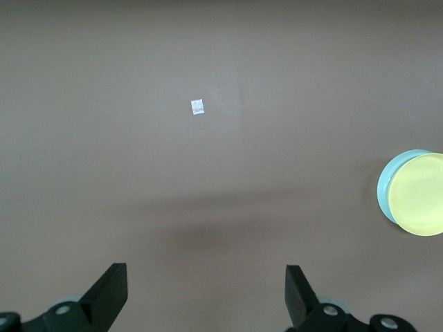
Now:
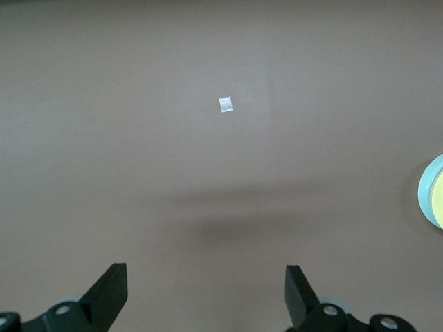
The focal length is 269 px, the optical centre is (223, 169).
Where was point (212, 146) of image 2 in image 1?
[183, 147]
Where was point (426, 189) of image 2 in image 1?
[383, 189]
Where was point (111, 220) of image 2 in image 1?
[79, 223]
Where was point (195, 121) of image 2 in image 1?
[167, 123]
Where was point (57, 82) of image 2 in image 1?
[21, 80]
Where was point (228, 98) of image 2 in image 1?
[200, 101]
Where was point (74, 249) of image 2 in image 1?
[38, 254]
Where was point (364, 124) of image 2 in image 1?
[328, 128]
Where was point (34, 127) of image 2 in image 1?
out of view
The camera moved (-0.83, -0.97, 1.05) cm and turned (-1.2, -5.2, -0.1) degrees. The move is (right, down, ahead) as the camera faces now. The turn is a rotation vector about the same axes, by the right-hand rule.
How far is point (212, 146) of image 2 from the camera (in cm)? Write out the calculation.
Match in image 1: (183, 147)
Lens distortion: small
Corrected for the turn = (183, 147) rotated by (1.2, 5.2, 0.1) degrees = (208, 141)
Disparity in y = 141 − 146 = -5 px, too small to triangulate
Depth ≈ 57.6 cm
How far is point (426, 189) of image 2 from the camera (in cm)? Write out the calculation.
Match in image 1: (383, 189)
Lens distortion: small
Corrected for the turn = (383, 189) rotated by (1.2, 5.2, 0.1) degrees = (418, 185)
Disparity in x = 418 − 426 = -8 px, too small to triangulate
Depth ≈ 55.1 cm
